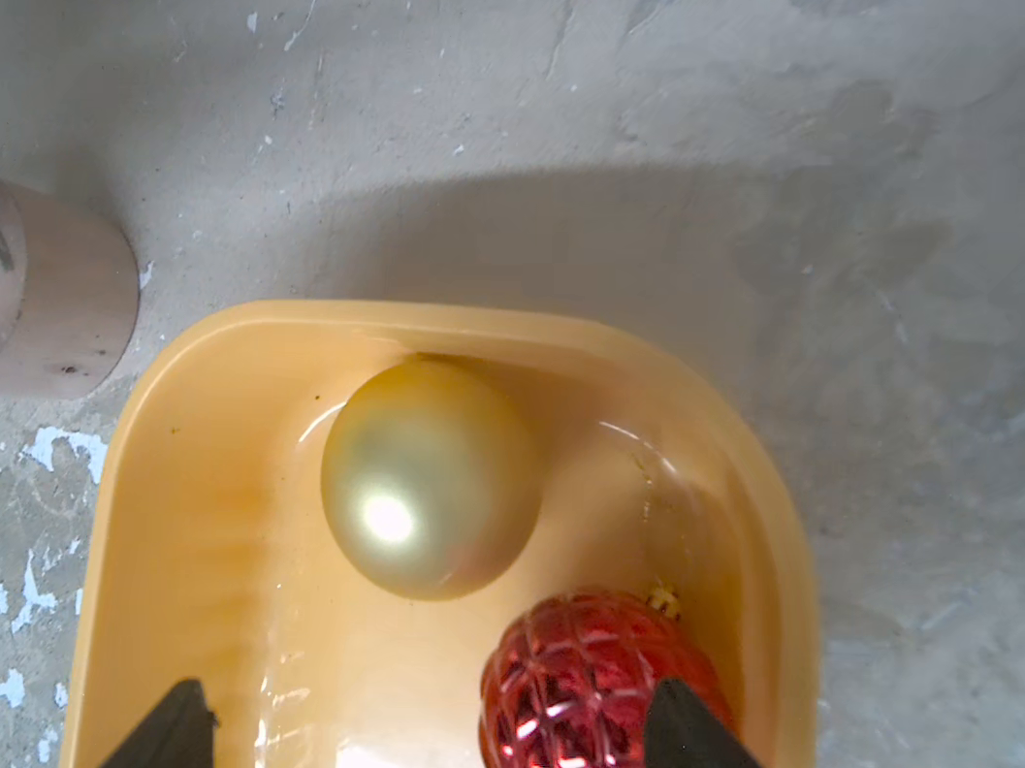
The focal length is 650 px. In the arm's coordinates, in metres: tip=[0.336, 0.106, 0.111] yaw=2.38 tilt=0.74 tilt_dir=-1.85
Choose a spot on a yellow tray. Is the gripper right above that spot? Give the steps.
Yellow tray: at (182, 573)
Where the gripper would land: (528, 633)
Offset right in the image ≈ -0.098 m
Offset up in the image ≈ 0.006 m
Image right, in the arm's axes = (cos(yaw), sin(yaw)) = (cos(2.38), sin(2.38)) = (-0.724, 0.690)
Image up, in the arm's axes = (-sin(yaw), cos(yaw)) = (-0.690, -0.724)
Move = offset right × image right + offset up × image up = -0.098 × (-0.724, 0.690) + 0.006 × (-0.690, -0.724) = (0.067, -0.072) m
Goal = tip + move = (0.336, 0.106) + (0.067, -0.072) = (0.403, 0.034) m
Distance to move = √(0.067² + (-0.072)²) = 0.098 m
Lined up (within 0.02 m)? 0.098 ≥ 0.02, so no
